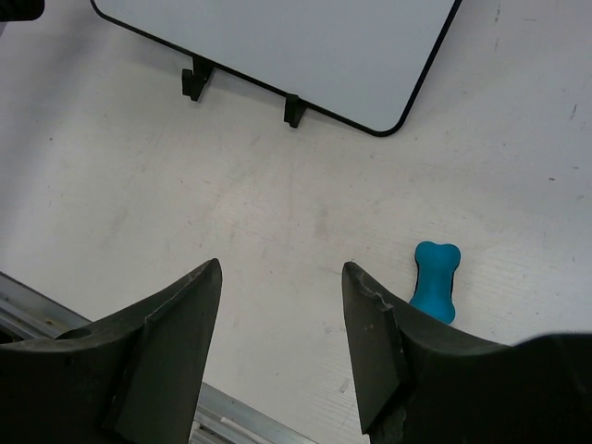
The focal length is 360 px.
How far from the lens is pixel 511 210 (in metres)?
0.333

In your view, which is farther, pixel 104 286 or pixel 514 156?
pixel 104 286

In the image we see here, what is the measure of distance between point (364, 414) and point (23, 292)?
569 mm

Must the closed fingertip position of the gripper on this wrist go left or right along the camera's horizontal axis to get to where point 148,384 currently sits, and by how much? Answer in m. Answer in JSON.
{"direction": "left", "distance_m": 0.026}

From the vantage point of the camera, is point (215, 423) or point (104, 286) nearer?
point (215, 423)

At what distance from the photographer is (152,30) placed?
45.2cm

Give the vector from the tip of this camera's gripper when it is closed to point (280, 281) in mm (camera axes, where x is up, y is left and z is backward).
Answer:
(-41, 10, -238)

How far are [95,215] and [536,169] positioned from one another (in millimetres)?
523

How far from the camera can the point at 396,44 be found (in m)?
0.339

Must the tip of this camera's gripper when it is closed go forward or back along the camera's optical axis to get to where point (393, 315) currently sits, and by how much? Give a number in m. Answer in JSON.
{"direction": "back", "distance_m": 0.061}

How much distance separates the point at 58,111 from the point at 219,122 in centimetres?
30.1

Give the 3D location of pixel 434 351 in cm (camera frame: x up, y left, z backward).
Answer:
(-2.0, -2.2, -5.9)

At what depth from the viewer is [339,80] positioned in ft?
1.231

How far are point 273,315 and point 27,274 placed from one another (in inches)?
14.91

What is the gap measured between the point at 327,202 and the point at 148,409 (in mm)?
326

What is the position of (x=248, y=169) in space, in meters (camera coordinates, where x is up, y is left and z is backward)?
(0.069, 0.057, -0.432)

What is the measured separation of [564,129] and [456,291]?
0.183 meters

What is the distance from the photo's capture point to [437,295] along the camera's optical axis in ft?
1.040

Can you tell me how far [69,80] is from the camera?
576 millimetres

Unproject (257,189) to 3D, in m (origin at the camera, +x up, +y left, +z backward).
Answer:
(0.045, 0.045, -0.422)

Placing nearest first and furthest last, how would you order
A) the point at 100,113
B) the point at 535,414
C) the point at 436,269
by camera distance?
the point at 535,414, the point at 436,269, the point at 100,113

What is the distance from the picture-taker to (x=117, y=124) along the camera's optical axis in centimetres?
51.8

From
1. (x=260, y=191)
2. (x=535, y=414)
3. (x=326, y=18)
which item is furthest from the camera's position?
(x=260, y=191)

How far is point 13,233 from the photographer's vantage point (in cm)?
53.4

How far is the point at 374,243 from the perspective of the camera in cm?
36.6

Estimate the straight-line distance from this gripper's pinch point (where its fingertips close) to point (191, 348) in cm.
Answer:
5.1
